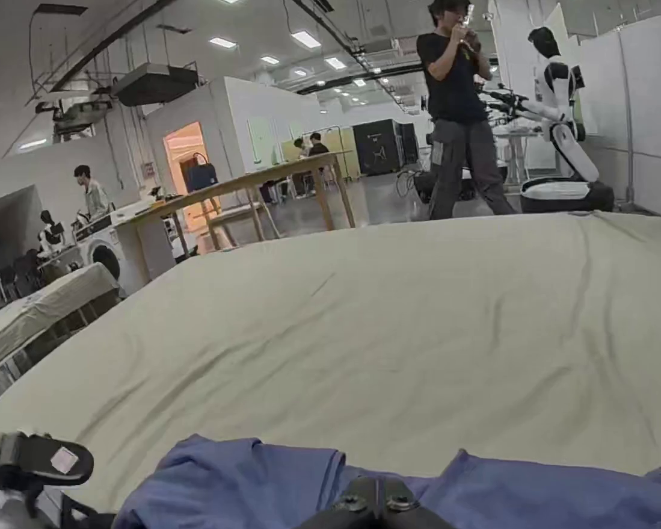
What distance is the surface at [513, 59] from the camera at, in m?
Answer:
About 4.380 metres from the camera.
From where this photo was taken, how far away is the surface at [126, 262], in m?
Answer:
2.532 metres, roughly.
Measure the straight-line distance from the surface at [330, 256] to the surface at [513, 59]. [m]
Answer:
Looks like 5.559 metres.
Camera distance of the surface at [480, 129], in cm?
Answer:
225.1 centimetres.
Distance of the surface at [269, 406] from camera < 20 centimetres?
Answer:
no
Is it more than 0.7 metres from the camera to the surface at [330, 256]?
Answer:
yes
